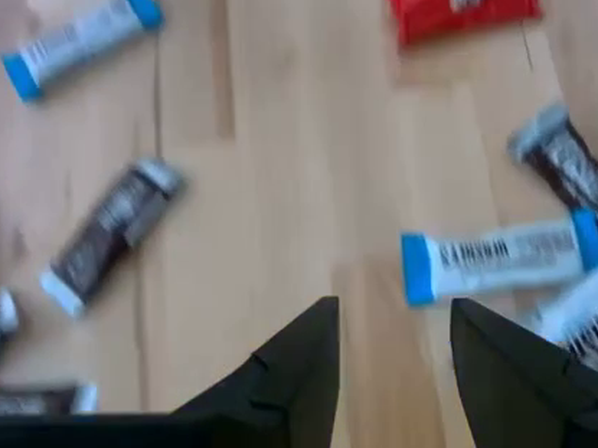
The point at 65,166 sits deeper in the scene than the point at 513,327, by two hundred three millimetres.
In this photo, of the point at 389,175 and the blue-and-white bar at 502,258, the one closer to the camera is the blue-and-white bar at 502,258.
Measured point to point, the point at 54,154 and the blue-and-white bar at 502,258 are two hundred fifty-five millimetres apart.
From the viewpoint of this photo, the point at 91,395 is two hundred forty-four millimetres away.
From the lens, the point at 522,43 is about two hundred forty-seven millimetres away.
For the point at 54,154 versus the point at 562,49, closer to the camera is the point at 562,49.
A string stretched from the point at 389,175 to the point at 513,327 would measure one hundred sixty-six millimetres.
